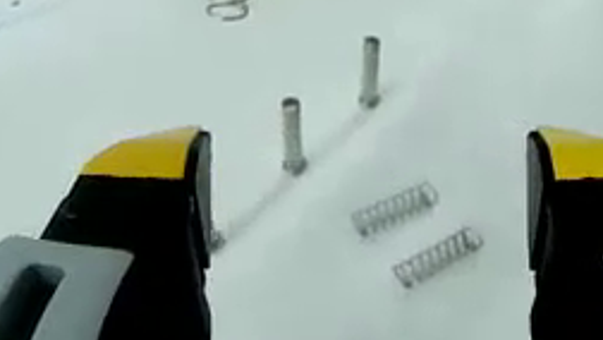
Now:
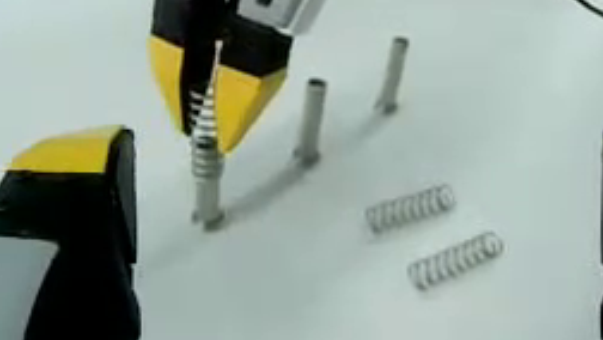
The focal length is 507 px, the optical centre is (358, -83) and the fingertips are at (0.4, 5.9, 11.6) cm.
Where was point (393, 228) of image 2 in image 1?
[379, 229]
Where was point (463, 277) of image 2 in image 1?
[448, 271]
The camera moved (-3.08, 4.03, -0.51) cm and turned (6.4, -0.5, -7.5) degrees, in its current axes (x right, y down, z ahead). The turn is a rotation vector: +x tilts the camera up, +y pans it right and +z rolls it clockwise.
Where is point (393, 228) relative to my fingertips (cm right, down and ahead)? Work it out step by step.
Same point in image 1: (379, 229)
Lens distortion: too large to triangulate
Estimated depth ≈ 24.2 cm
Right of the camera ≈ 2.0 cm
Down from the camera ≈ 17.2 cm
Offset = (right, down, depth) − fingertips = (2.0, 17.2, 24.2) − (0.4, 5.9, 11.6) = (1.6, 11.3, 12.6) cm
Between the fingers? no
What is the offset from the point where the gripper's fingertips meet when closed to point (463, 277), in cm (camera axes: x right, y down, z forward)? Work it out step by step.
Same point in image 1: (448, 271)
Lens distortion: too large to triangulate
Estimated depth ≈ 21.0 cm
Right of the camera ≈ 5.5 cm
Down from the camera ≈ 18.7 cm
Offset = (right, down, depth) − fingertips = (5.5, 18.7, 21.0) − (0.4, 5.9, 11.6) = (5.1, 12.8, 9.4) cm
Between the fingers? no
